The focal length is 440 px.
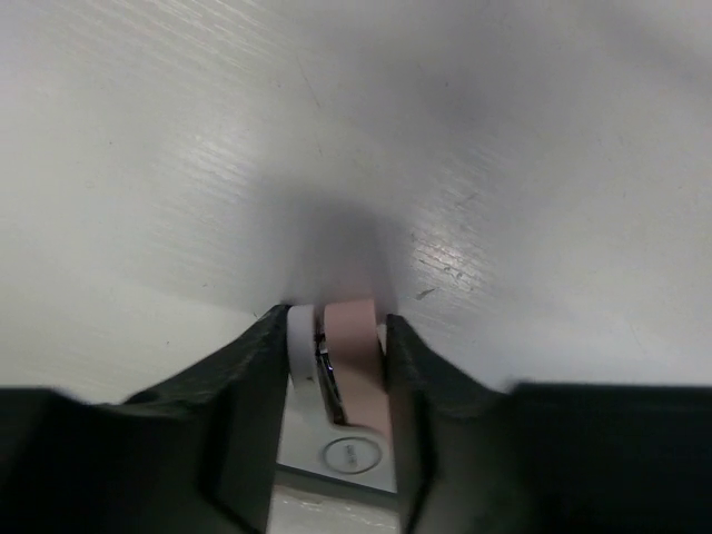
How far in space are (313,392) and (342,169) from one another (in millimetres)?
84

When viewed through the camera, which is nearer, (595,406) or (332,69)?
(595,406)

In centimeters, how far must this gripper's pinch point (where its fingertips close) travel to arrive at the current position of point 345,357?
1.4

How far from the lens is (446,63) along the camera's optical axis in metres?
0.111

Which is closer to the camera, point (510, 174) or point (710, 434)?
point (710, 434)

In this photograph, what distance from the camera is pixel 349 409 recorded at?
0.170m

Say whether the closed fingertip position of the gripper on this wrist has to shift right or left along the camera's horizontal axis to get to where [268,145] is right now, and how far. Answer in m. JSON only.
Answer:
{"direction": "left", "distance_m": 0.018}

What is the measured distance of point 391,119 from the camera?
11.7 cm

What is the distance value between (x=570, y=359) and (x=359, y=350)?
8.3 centimetres

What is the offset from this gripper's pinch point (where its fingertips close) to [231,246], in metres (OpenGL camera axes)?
(-0.033, 0.024, 0.013)

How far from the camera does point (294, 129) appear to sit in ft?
0.387

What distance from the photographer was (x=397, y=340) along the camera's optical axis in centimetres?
11.4

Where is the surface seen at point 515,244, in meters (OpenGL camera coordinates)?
(0.051, 0.009, -0.140)

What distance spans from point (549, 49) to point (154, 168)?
0.110 meters

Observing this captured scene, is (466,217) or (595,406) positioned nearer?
(595,406)

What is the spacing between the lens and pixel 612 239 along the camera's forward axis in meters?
0.140

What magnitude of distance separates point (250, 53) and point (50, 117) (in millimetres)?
56

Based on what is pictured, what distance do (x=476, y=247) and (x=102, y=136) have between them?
0.371ft

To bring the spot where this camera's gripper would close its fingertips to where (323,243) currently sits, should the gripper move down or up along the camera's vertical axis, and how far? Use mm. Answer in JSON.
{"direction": "up", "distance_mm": 25}

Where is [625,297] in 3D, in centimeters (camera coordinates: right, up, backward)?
(9.5, -0.9, -15.2)

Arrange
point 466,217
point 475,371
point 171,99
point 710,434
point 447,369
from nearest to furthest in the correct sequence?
point 710,434
point 447,369
point 171,99
point 466,217
point 475,371

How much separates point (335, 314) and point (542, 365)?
0.086m

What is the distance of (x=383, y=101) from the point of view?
4.53 inches

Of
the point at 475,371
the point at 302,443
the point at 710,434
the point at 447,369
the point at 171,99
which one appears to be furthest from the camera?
the point at 302,443

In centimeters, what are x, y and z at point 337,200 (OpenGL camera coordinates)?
(-0.5, 2.1, -13.0)

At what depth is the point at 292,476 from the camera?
20.3cm

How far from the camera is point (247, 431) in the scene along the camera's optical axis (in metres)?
0.090
